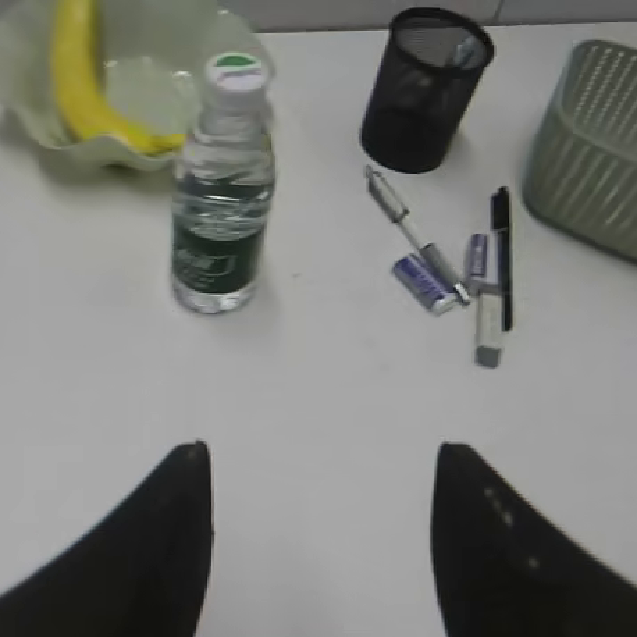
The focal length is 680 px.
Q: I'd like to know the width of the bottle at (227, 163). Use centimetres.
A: I'd put it at 5.3 centimetres.
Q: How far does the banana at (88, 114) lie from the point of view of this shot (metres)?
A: That's 0.496 metres.
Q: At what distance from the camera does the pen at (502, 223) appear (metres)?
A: Roughly 0.543 metres from the viewpoint.
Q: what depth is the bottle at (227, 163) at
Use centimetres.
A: I'd say 35.3 centimetres.
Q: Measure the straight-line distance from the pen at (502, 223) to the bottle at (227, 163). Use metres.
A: Best guess: 0.274 metres.
